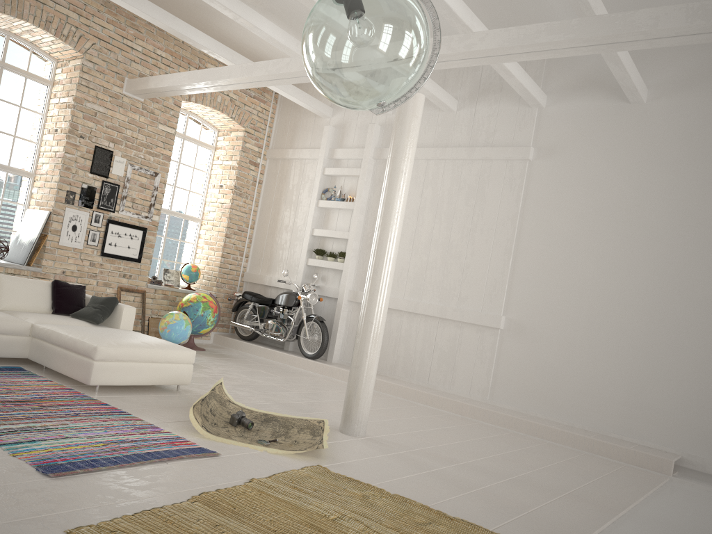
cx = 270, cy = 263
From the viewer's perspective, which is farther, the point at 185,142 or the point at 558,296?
the point at 185,142

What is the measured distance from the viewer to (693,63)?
710 cm

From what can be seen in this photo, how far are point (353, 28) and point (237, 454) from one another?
2988 mm

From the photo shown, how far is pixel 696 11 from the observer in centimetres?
433

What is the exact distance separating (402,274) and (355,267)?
32.7 inches

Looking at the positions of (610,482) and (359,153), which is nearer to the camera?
(610,482)

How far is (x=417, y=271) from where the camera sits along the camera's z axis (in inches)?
352

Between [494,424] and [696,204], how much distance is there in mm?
3334

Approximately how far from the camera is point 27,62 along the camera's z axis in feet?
27.5

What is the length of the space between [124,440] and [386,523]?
174 cm

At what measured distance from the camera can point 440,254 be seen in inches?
344

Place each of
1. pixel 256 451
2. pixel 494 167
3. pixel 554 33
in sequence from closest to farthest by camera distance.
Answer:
pixel 256 451, pixel 554 33, pixel 494 167

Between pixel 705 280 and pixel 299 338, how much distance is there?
17.2 feet

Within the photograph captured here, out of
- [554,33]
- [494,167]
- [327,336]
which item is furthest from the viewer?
[327,336]

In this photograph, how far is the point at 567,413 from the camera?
741 cm

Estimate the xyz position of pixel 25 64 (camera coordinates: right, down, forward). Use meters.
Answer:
(-3.31, -2.69, 8.37)

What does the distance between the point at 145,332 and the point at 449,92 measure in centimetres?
577

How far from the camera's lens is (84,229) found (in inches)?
336

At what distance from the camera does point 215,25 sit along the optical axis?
9105 mm

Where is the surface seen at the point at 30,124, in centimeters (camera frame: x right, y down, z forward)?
(-330, -191, 852)

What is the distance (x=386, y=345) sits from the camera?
29.8 feet

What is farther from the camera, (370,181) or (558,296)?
(370,181)

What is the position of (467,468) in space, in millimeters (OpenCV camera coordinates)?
(1594, 1659, 5013)
